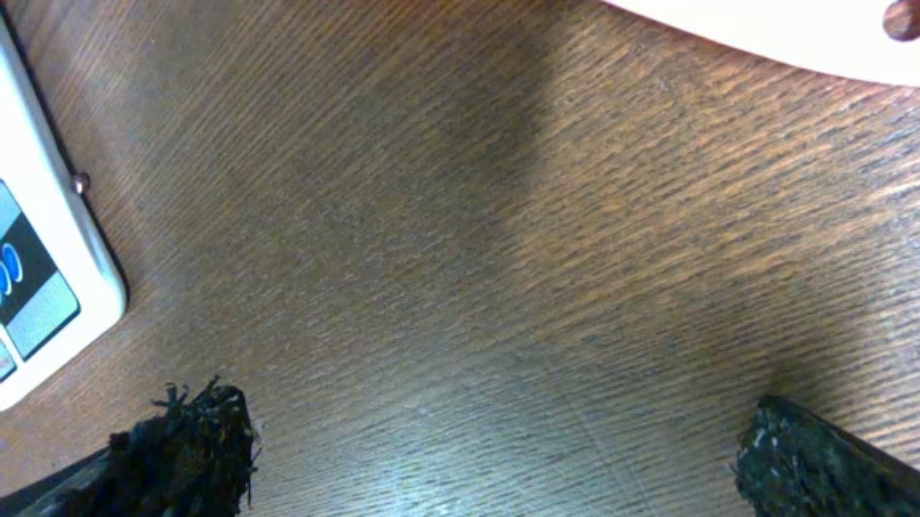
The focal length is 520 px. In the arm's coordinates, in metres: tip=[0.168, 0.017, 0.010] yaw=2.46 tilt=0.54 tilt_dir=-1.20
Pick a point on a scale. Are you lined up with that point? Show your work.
Scale: pixel (61, 286)
Spot straight below the gripper: (554, 369)
Gap right in the image ≈ -0.184 m
Gap up in the image ≈ -0.004 m
Image right, in the arm's axes = (cos(yaw), sin(yaw)) = (cos(2.46), sin(2.46)) = (-0.777, 0.630)
Image up, in the arm's axes = (-sin(yaw), cos(yaw)) = (-0.630, -0.777)
Move = gap right × image right + gap up × image up = -0.184 × (-0.777, 0.630) + (-0.004) × (-0.630, -0.777) = (0.145, -0.113) m
Target = tip + move = (0.168, 0.017) + (0.145, -0.113) = (0.313, -0.096) m
Distance to move = √(0.145² + (-0.113)²) = 0.184 m
Lined up (within 0.02 m)? 0.184 ≥ 0.02, so no
